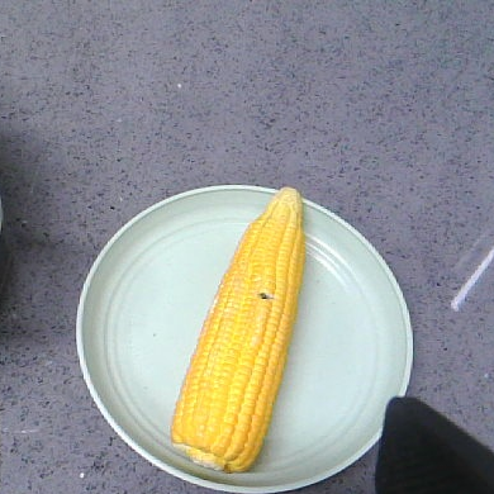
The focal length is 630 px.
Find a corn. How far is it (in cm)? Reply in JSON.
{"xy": [228, 392], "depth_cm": 32.3}
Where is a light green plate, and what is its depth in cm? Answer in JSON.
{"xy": [152, 281], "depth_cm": 39.6}
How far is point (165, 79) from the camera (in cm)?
49.9
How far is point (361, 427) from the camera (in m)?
0.347
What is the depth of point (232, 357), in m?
0.331
